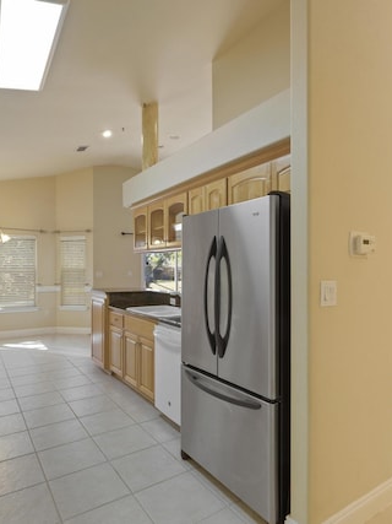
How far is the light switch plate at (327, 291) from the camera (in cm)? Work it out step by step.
Opposite edges: (328, 279), (328, 306)
Physical size ≈ 13.3 cm
Apparent size = 306 - 279 = 27 px
Focal length ≈ 370 px
Depth = focal length * physical size / apparent size = 370 * 13.3 / 27 = 182.3 cm
